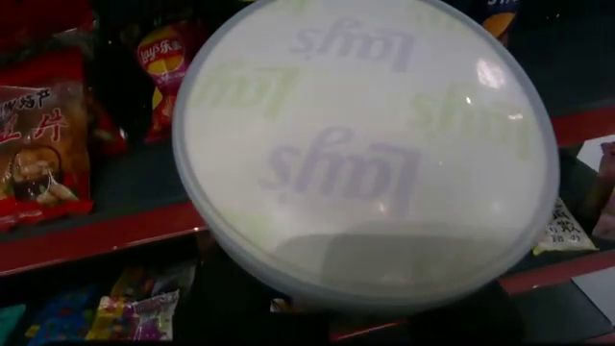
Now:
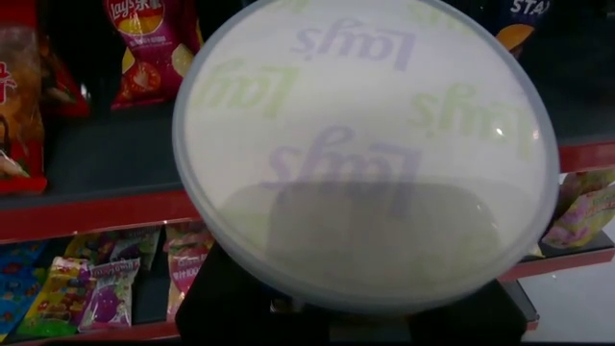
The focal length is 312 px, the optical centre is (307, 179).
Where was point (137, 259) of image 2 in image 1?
[176, 292]
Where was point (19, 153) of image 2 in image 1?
[70, 181]
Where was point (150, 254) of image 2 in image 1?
[187, 286]
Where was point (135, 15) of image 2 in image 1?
[160, 58]
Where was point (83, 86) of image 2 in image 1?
[121, 129]
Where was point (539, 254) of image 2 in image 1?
[592, 247]
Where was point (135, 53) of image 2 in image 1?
[162, 89]
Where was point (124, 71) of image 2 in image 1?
[154, 107]
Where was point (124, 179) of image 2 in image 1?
[157, 193]
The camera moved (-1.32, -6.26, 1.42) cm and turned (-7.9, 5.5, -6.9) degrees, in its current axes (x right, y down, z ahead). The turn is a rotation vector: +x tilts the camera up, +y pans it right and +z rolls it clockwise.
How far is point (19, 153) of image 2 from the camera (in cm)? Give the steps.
Match in image 1: (70, 181)
Lens distortion: small
Without the rotation = (70, 181) rotated by (7.9, -5.5, 6.9) degrees = (19, 103)
Disparity in y = 103 − 153 = -50 px
Pixels from centre = 103 − 179 = -76 px
Depth = (focal length × move down − pixels from centre × move ahead) / disparity = (312 × (-6.26) − (-76) × 1.42) / (-50) = (-1953.12 − (-107.92)) / (-50) = -1845.2 / (-50) = 36.9 cm
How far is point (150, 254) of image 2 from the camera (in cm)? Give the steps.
Match in image 1: (187, 286)
Lens distortion: small
Without the rotation = (187, 286) rotated by (7.9, -5.5, 6.9) degrees = (146, 227)
Disparity in y = 227 − 254 = -27 px
Pixels from centre = 227 − 179 = 48 px
Depth = (focal length × move down − pixels from centre × move ahead) / disparity = (312 × (-6.26) − 48 × 1.42) / (-27) = (-1953.12 − 68.16) / (-27) = -2021.28 / (-27) = 74.9 cm
